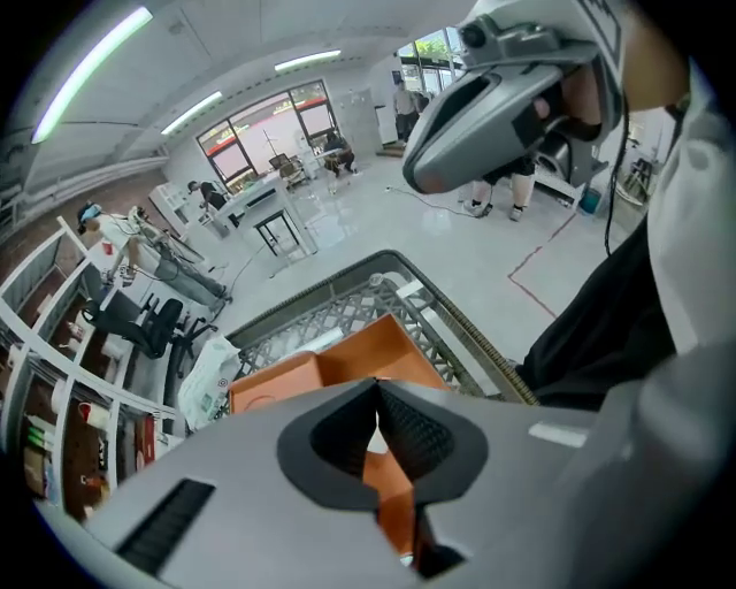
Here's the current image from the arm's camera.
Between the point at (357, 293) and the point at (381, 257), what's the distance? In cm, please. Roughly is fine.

10

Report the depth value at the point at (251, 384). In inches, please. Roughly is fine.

7

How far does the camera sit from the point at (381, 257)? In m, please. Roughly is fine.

0.38

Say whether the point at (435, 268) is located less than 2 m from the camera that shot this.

Yes

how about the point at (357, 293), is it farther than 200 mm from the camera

Yes

